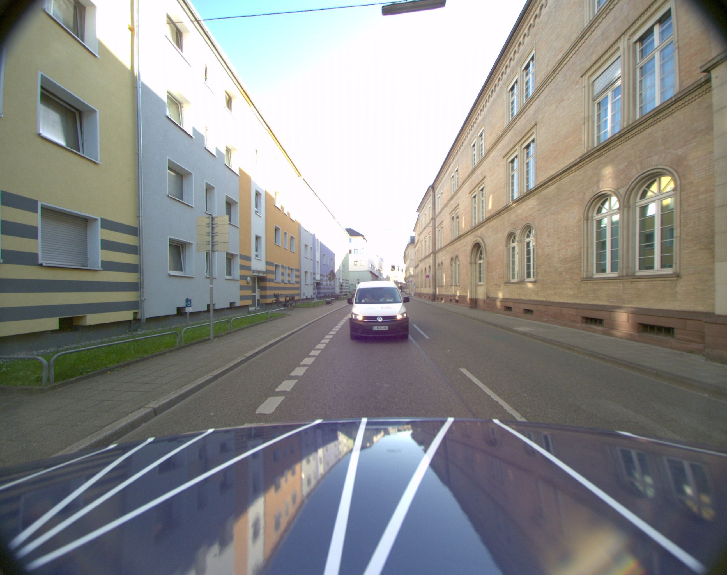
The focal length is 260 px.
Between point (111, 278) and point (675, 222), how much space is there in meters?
14.4

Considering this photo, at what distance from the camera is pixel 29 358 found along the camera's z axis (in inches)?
213

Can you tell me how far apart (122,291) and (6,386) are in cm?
399

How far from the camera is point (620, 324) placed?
7291mm

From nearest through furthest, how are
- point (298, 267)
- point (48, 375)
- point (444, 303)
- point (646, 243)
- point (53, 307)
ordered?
point (48, 375) < point (53, 307) < point (646, 243) < point (298, 267) < point (444, 303)

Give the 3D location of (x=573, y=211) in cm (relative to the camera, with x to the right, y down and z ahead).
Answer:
(747, -282, 916)

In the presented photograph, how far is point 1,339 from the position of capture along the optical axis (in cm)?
489

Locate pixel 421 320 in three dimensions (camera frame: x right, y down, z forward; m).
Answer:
(2.90, 1.55, 13.08)

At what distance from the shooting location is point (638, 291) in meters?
6.88

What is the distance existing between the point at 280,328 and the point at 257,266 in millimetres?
6862

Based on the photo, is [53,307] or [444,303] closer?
[53,307]

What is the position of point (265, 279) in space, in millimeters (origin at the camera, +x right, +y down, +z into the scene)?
(-6568, -734, 16911)

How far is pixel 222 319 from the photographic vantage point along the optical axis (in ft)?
39.2

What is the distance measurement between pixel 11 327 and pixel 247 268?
9556 mm

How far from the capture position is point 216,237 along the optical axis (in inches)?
276

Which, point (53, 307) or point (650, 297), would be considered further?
point (650, 297)

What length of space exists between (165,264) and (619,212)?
14464mm

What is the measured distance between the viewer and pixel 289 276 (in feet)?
69.1

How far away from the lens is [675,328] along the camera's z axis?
598 centimetres

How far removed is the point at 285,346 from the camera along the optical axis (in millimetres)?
7607

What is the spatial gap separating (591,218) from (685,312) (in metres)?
3.97

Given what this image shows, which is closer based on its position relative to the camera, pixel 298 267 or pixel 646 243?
pixel 646 243

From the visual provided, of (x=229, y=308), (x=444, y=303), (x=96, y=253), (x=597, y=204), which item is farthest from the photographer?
(x=444, y=303)
